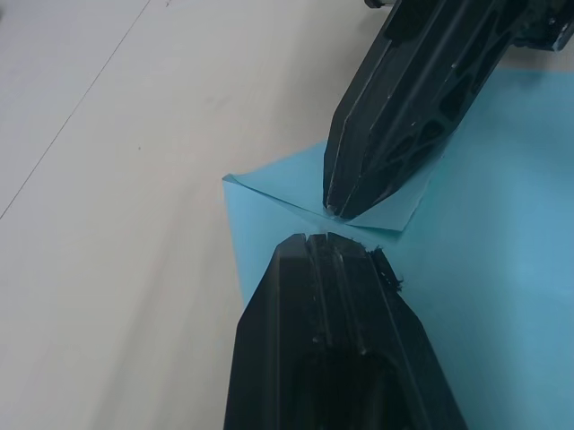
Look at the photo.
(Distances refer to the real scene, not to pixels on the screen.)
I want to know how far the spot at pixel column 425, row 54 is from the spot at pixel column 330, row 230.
approximately 5 centimeters
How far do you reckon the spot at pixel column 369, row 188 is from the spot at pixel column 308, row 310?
approximately 4 centimeters
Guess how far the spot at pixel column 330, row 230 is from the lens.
approximately 10 centimeters
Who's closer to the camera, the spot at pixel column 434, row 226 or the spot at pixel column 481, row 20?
the spot at pixel column 481, row 20
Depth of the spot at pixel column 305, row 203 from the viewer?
approximately 11 centimeters
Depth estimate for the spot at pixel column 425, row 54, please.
approximately 8 centimeters
